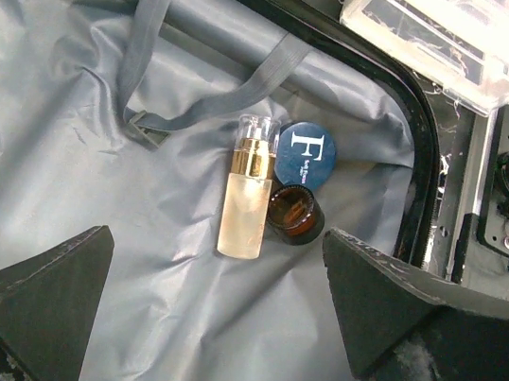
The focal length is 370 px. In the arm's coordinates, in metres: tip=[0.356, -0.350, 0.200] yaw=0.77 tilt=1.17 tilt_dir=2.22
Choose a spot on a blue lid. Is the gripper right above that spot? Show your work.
Blue lid: pixel (306, 159)
Going straight down, the gripper lands at: (164, 266)
Gap right in the picture ≈ 0.119 m
Gap up in the picture ≈ 0.097 m
Picture right, in the arm's axes = (cos(yaw), sin(yaw)) = (cos(0.77), sin(0.77)) = (0.718, 0.696)
Picture up, in the arm's axes = (-sin(yaw), cos(yaw)) = (-0.696, 0.718)
Move = gap right × picture right + gap up × picture up = 0.119 × (0.718, 0.696) + 0.097 × (-0.696, 0.718) = (0.018, 0.152) m
New position = tip + move = (0.356, -0.350) + (0.018, 0.152) = (0.374, -0.198) m
Distance to move = √(0.018² + 0.152²) = 0.153 m
Lined up (within 0.02 m)? 0.153 ≥ 0.02, so no
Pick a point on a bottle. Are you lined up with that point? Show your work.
Bottle: pixel (249, 182)
Going straight down, the gripper lands at: (164, 266)
Gap right in the picture ≈ 0.063 m
Gap up in the picture ≈ 0.067 m
Picture right, in the arm's axes = (cos(yaw), sin(yaw)) = (cos(0.77), sin(0.77)) = (0.718, 0.696)
Picture up, in the arm's axes = (-sin(yaw), cos(yaw)) = (-0.696, 0.718)
Move = gap right × picture right + gap up × picture up = 0.063 × (0.718, 0.696) + 0.067 × (-0.696, 0.718) = (-0.001, 0.092) m
New position = tip + move = (0.356, -0.350) + (-0.001, 0.092) = (0.355, -0.258) m
Distance to move = √((-0.001)² + 0.092²) = 0.092 m
Lined up (within 0.02 m)? 0.092 ≥ 0.02, so no
